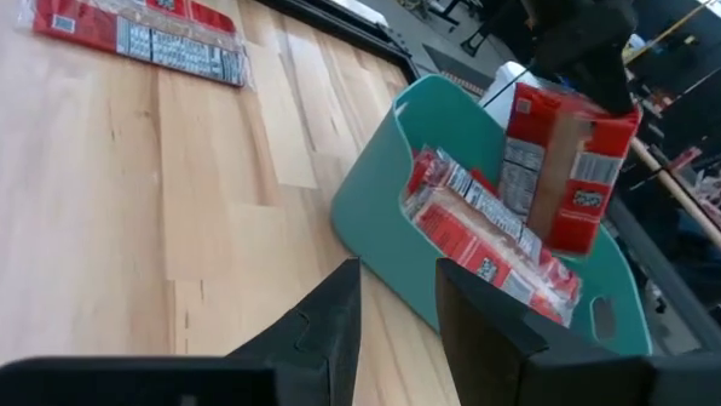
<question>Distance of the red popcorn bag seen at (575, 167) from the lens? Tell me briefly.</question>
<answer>Looking through the camera, the red popcorn bag seen at (575, 167) is about 322 millimeters away.</answer>
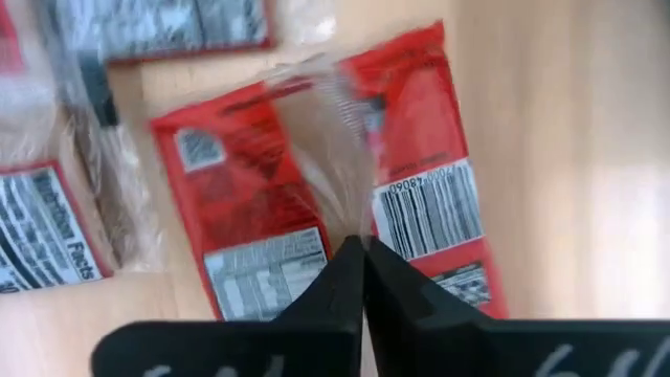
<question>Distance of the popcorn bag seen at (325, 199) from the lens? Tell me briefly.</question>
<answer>Looking through the camera, the popcorn bag seen at (325, 199) is about 116 millimeters away.</answer>
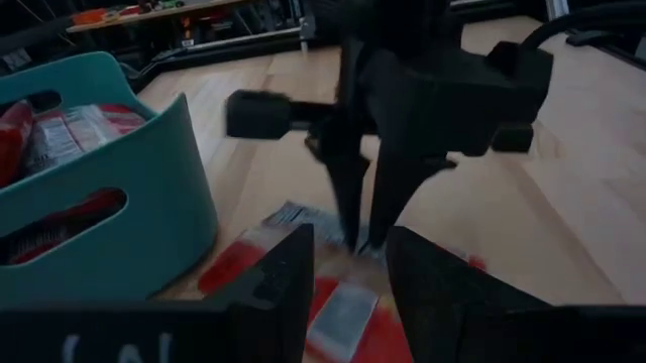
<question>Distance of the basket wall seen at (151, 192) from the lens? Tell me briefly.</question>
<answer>Looking through the camera, the basket wall seen at (151, 192) is about 198 millimeters away.</answer>
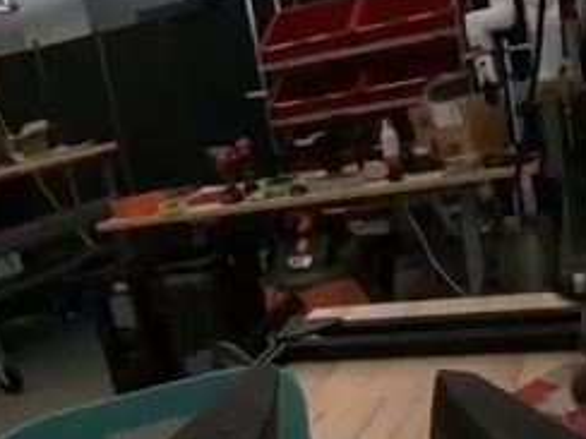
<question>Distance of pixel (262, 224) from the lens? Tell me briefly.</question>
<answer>Looking through the camera, pixel (262, 224) is about 3517 millimeters away.</answer>
